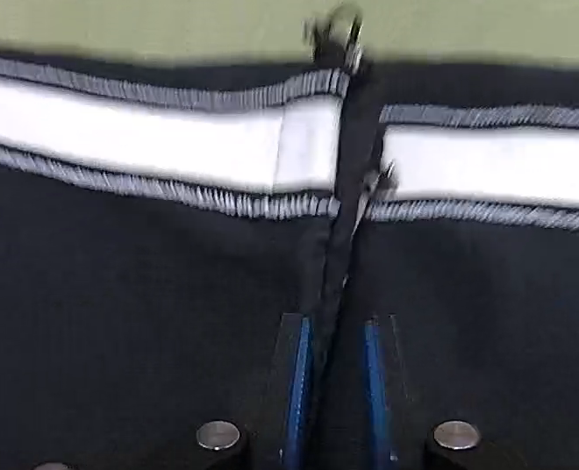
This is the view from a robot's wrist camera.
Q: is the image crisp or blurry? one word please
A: blurry
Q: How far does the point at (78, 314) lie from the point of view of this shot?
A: 17.9 cm.
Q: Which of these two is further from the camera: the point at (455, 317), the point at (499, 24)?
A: The point at (499, 24).
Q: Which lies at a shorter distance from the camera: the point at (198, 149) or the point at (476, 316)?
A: The point at (476, 316).
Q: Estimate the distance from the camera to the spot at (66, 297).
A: 18.3 cm.
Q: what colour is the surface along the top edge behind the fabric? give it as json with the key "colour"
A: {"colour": "green"}
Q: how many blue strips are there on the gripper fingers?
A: two blue strips
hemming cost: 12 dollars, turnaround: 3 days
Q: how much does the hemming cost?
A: the hemming costs 12 dollars.
